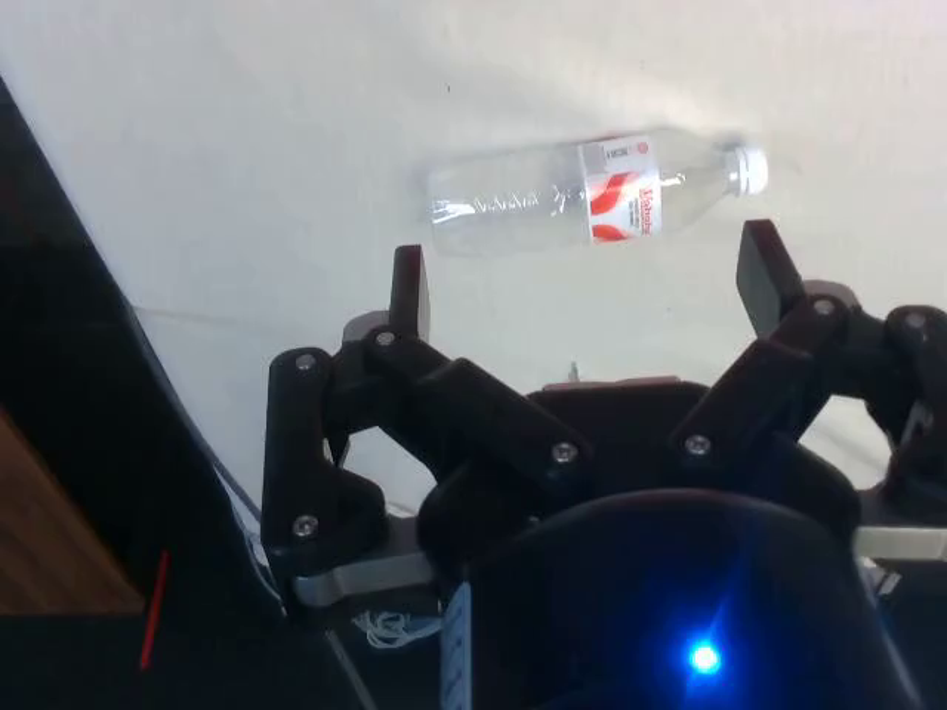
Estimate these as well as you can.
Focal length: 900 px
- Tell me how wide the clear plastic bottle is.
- 6.8 centimeters
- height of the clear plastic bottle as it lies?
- 6.4 centimeters
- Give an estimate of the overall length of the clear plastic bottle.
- 23.1 centimeters
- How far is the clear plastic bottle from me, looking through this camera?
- 58.6 centimeters
